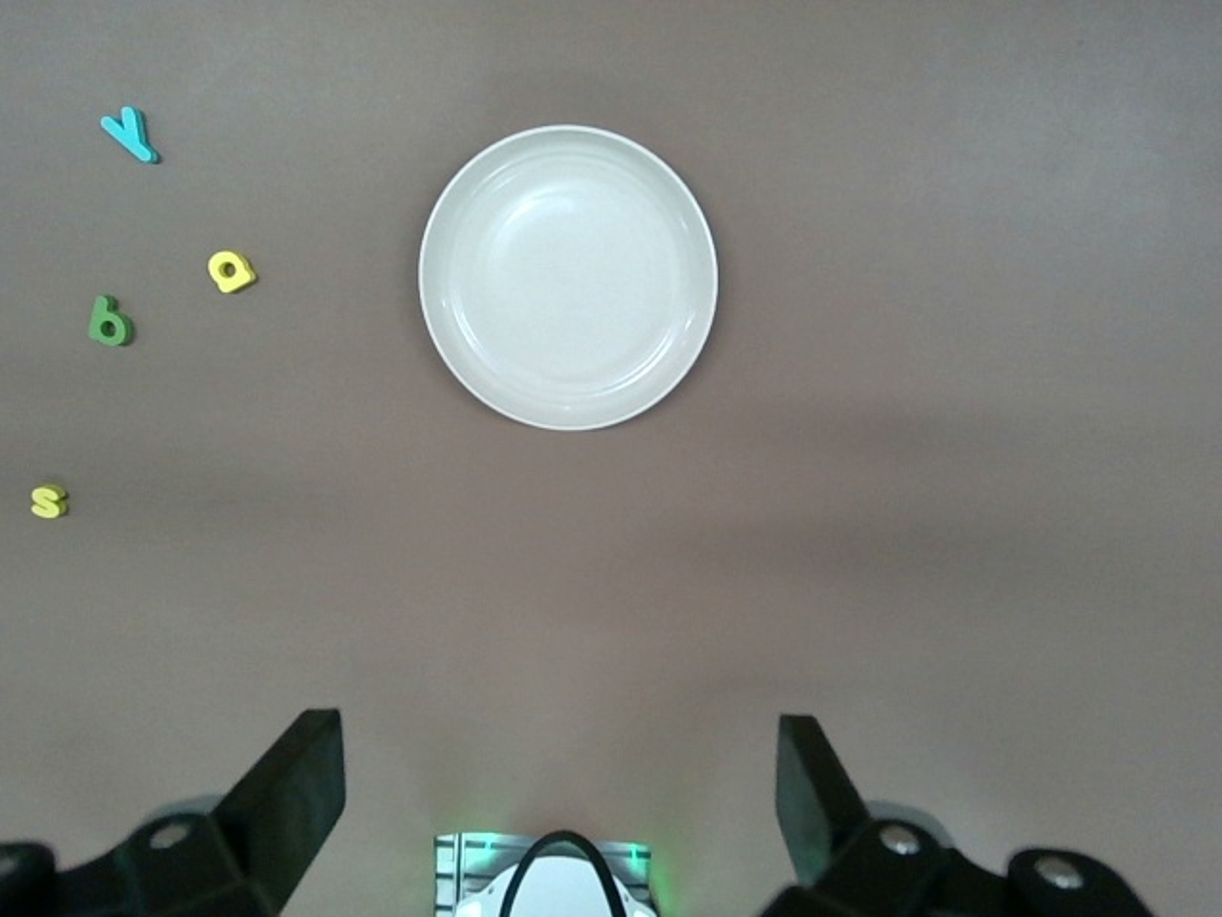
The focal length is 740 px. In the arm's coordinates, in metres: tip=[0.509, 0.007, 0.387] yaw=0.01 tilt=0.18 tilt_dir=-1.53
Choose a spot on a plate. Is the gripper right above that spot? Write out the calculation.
Plate: at (569, 258)
Going straight down, the gripper lands at: (591, 390)
Gap right in the picture ≈ -0.014 m
Gap up in the picture ≈ 0.091 m
Picture right, in the arm's axes = (cos(yaw), sin(yaw)) = (cos(0.01), sin(0.01)) = (1.000, 0.010)
Picture up, in the arm's axes = (-sin(yaw), cos(yaw)) = (-0.010, 1.000)
Move = gap right * picture right + gap up * picture up = -0.014 * (1.000, 0.010) + 0.091 * (-0.010, 1.000) = (-0.015, 0.091) m
Target = tip + move = (0.509, 0.007) + (-0.015, 0.091) = (0.494, 0.098) m
Distance to move = sqrt((-0.015)^2 + 0.091^2) = 0.092 m
Lined up (within 0.02 m)? 0.092 >= 0.02, so no
